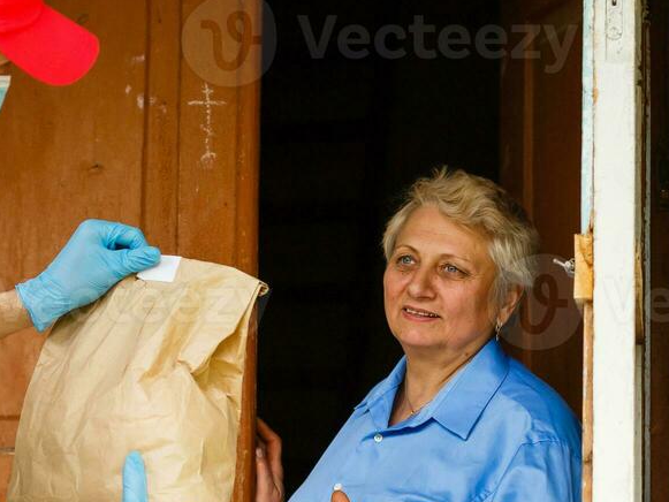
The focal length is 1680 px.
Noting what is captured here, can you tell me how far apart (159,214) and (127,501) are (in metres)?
1.37

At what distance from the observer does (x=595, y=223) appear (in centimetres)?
234

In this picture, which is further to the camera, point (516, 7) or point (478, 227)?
point (516, 7)

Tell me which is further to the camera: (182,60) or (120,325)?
(182,60)

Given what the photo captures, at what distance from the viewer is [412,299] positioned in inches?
120

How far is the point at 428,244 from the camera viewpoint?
310cm

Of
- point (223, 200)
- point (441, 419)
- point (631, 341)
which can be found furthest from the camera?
point (223, 200)

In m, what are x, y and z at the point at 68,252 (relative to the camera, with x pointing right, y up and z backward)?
(-0.41, 0.00, -2.58)

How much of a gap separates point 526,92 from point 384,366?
2320 mm

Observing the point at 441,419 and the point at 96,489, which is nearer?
the point at 96,489

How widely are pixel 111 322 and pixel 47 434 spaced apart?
0.20 meters

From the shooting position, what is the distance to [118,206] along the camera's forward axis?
3.66m

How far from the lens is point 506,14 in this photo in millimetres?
4223

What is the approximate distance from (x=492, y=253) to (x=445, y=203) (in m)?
0.14

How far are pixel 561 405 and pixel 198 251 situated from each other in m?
1.02

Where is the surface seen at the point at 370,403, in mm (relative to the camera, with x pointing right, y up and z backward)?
(65, -280, -3075)

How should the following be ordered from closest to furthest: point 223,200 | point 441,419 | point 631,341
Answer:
1. point 631,341
2. point 441,419
3. point 223,200

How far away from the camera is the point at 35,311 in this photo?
2576 mm

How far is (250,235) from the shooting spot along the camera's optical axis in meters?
3.60

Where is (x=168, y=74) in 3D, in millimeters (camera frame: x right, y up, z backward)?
(-364, 387, -3702)

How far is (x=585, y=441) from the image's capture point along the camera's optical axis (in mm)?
2356

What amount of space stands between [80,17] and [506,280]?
1.24m

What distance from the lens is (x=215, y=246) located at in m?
3.60
